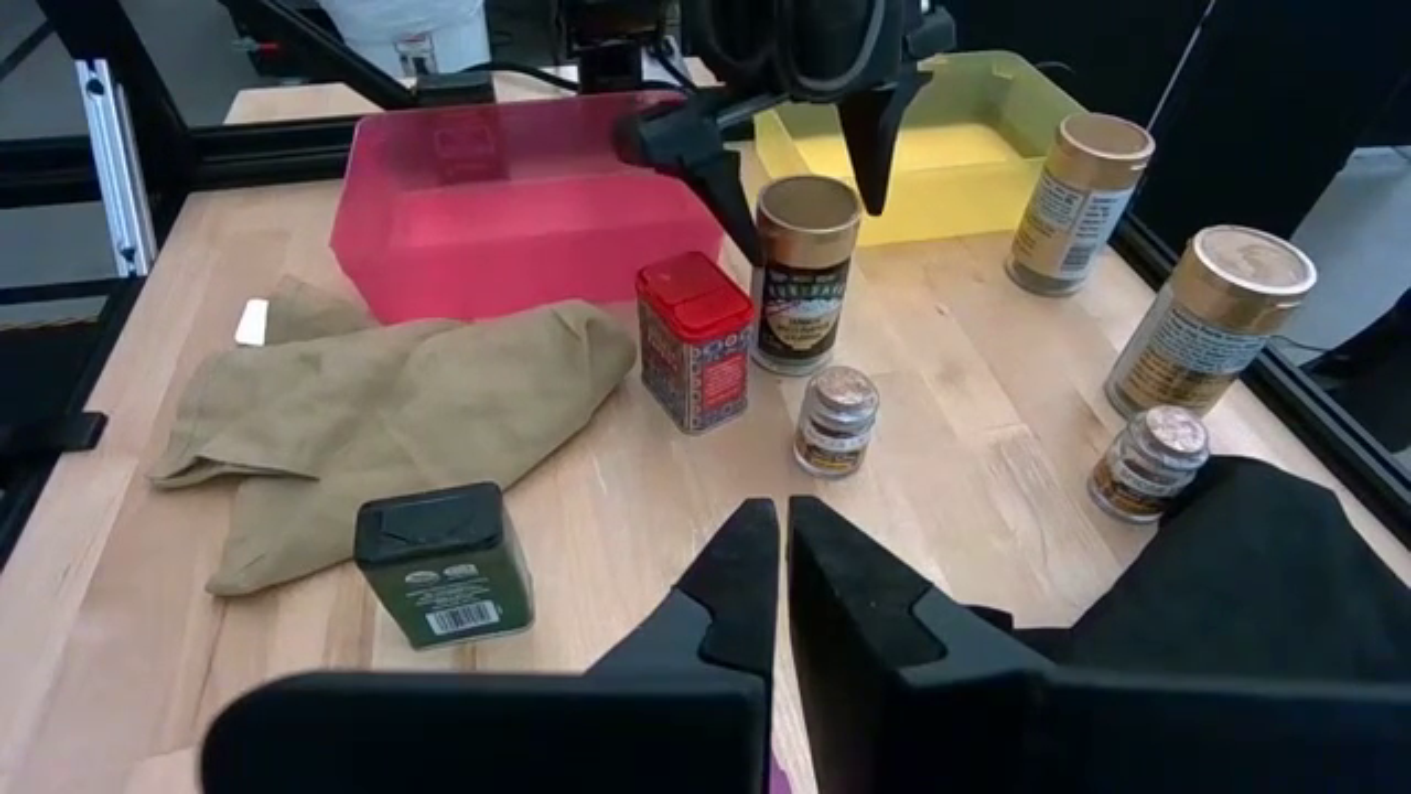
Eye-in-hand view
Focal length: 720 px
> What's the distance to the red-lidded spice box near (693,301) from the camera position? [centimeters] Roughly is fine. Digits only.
38
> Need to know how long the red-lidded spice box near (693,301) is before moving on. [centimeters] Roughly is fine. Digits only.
10
